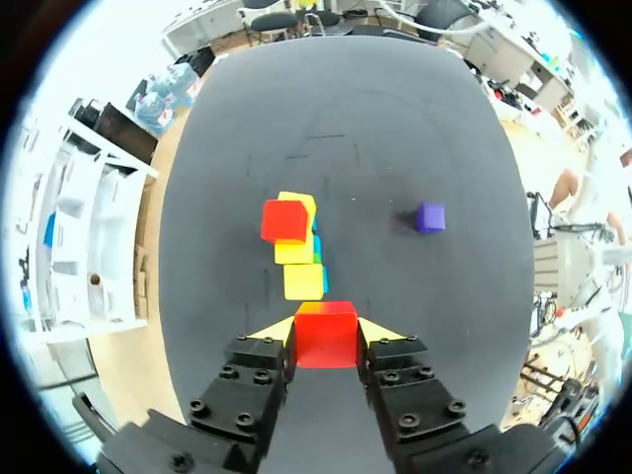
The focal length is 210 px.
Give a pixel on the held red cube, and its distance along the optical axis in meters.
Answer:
(327, 333), 0.095 meters

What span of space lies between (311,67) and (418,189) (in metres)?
0.330

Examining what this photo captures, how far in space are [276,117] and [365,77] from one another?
0.191m

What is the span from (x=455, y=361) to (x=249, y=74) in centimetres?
66.8

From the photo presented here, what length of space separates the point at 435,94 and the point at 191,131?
495 millimetres

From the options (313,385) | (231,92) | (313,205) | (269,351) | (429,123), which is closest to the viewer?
(269,351)

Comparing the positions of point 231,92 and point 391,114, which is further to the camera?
point 231,92

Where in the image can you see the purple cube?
(430, 217)

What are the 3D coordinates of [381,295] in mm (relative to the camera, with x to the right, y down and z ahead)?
(71, 69, 251)

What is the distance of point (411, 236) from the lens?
258mm

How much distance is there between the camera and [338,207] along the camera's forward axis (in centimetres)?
27.0

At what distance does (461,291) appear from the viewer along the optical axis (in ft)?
0.795

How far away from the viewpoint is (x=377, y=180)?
0.272 metres

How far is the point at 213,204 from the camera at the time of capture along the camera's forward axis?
0.283 m

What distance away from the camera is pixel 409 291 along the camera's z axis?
0.816 ft

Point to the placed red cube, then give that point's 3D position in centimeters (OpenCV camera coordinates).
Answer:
(282, 219), at (-3.1, -1.6, 15.1)

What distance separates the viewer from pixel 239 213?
10.95 inches

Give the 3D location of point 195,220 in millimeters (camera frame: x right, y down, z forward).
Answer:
(-206, -33, 282)

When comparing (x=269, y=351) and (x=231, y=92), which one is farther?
(x=231, y=92)

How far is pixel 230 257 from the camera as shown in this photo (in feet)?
0.885
